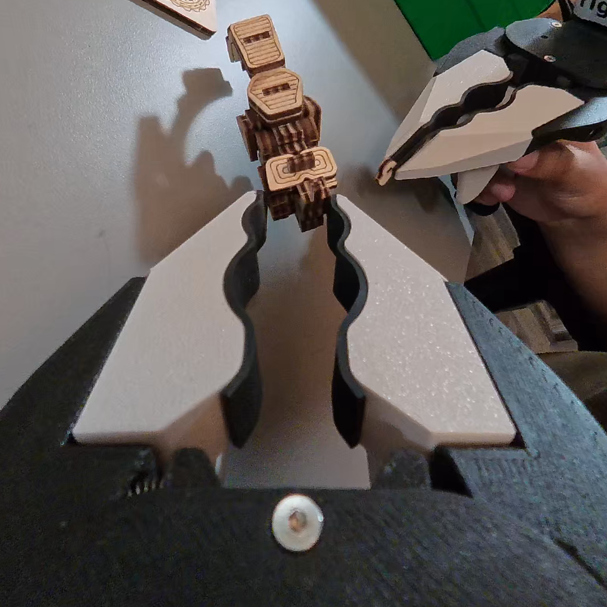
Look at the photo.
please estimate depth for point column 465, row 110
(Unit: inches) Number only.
8.2
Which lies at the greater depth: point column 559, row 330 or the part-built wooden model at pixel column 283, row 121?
point column 559, row 330
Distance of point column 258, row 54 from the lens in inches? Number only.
5.2
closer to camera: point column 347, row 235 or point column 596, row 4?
point column 347, row 235
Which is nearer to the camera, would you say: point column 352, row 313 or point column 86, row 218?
point column 352, row 313
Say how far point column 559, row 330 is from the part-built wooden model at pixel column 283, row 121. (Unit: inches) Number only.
104.3
